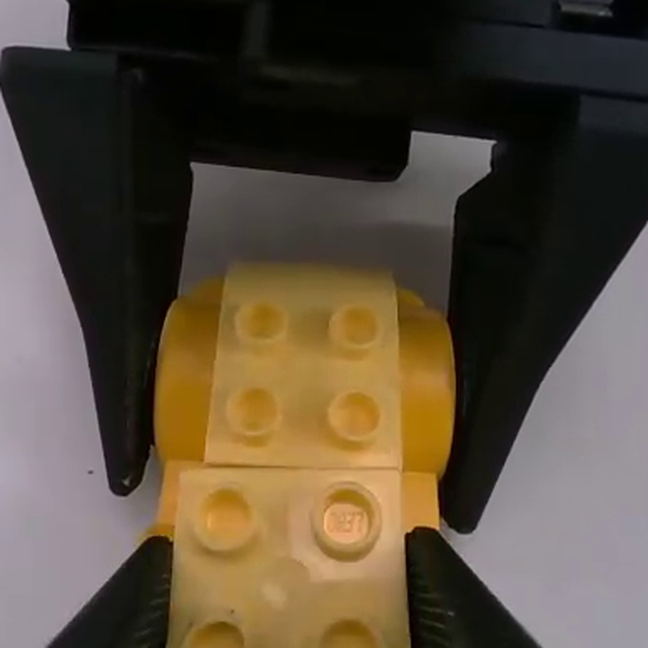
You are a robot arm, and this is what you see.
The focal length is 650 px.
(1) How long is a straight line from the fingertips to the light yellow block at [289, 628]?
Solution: Approx. 1.6 centimetres.
